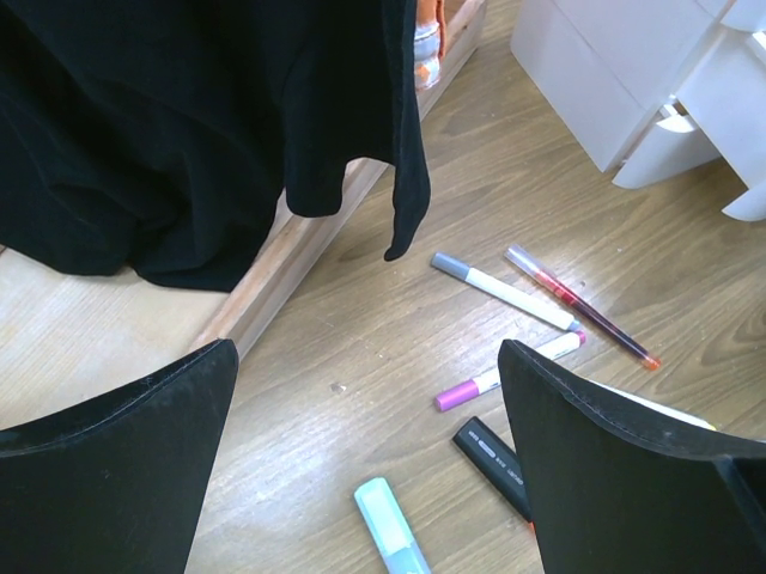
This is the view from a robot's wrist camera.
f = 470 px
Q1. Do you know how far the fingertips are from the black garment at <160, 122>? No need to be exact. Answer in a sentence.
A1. From the end effector fingertips to the black garment at <160, 122> it is 17 cm.

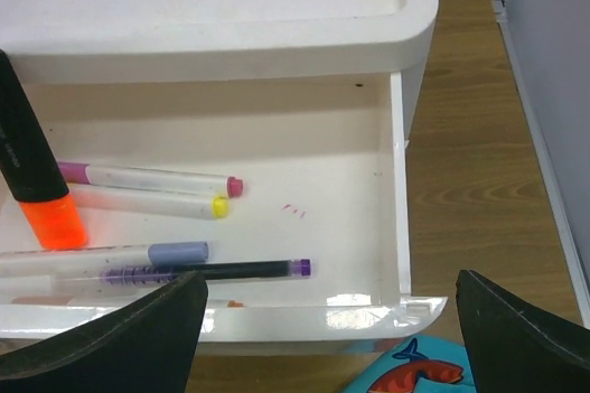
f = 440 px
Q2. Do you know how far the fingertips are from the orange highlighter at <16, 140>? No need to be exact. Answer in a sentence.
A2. From the end effector fingertips to the orange highlighter at <16, 140> it is 18 cm.

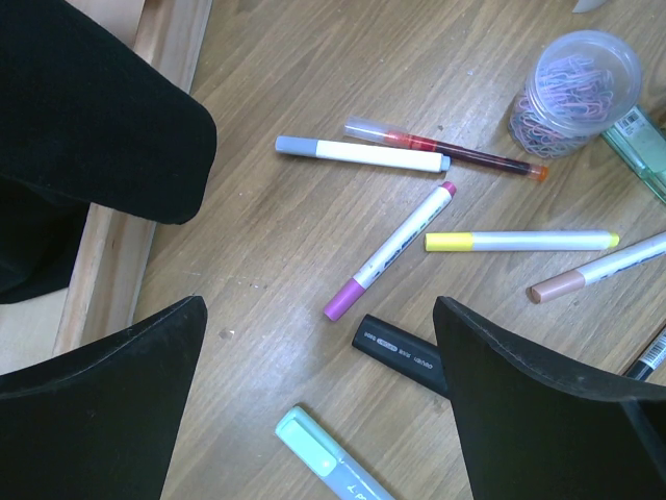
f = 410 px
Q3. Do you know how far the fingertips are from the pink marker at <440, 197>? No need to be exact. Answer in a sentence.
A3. From the end effector fingertips to the pink marker at <440, 197> it is 16 cm.

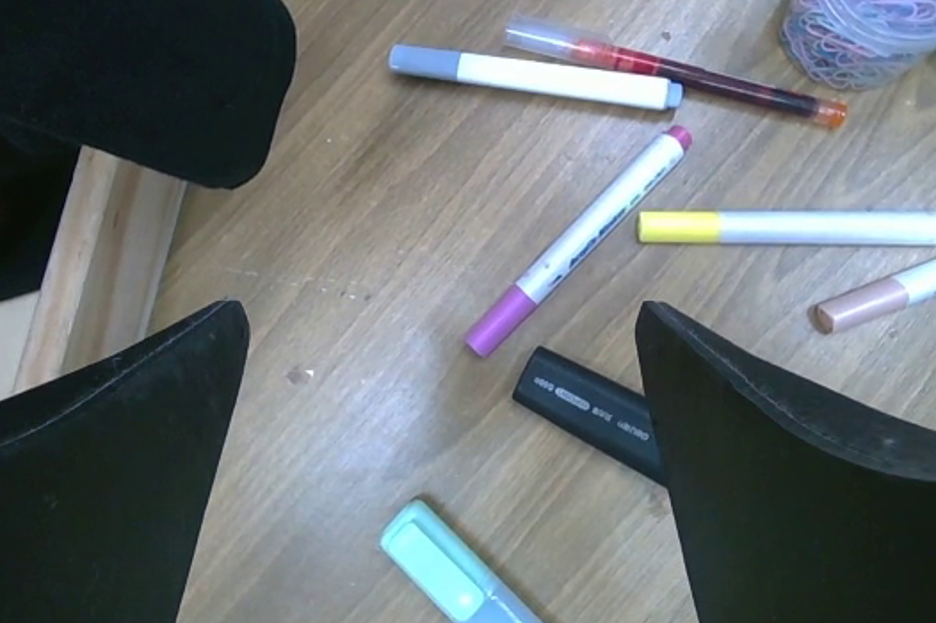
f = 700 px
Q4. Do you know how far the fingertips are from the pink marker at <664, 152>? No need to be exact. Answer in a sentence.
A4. From the end effector fingertips to the pink marker at <664, 152> it is 16 cm.

